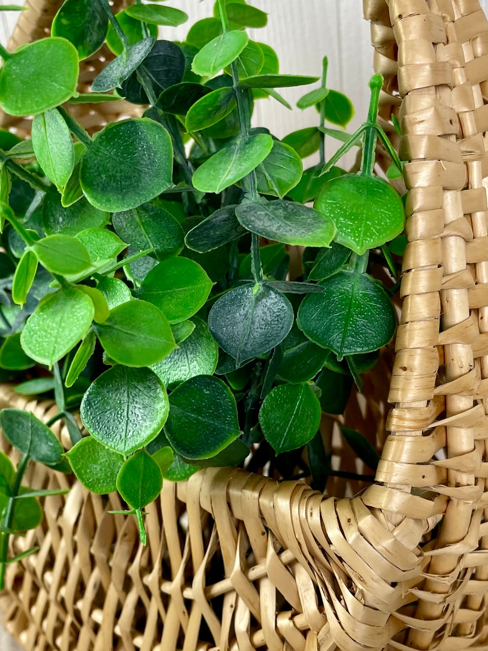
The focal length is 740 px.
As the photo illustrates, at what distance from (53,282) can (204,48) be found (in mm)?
157

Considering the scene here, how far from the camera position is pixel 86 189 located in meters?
0.36

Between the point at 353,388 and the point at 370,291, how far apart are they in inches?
10.3

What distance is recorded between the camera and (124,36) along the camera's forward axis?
394mm

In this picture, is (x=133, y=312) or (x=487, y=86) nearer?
(x=133, y=312)

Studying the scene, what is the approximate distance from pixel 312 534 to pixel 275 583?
0.05 m

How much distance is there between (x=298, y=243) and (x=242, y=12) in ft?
0.68

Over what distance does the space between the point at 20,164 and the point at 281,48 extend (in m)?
0.38

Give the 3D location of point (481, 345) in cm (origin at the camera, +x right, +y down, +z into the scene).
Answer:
(12, 1, 38)

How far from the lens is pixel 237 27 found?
0.49 metres

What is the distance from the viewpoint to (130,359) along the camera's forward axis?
1.06ft

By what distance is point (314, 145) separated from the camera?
539 millimetres

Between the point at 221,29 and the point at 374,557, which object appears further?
the point at 221,29

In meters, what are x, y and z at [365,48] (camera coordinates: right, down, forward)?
(0.11, -0.25, 0.70)

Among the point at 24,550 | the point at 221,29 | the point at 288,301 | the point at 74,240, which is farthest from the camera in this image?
the point at 24,550

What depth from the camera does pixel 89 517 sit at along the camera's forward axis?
53 centimetres

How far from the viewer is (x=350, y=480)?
67 centimetres

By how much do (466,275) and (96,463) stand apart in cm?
21

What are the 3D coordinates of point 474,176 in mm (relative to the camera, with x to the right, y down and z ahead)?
(120, -77, 393)

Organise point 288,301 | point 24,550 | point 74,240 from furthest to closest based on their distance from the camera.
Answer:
point 24,550, point 288,301, point 74,240

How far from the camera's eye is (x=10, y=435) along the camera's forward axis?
1.66 ft

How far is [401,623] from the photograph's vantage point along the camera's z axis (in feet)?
1.31
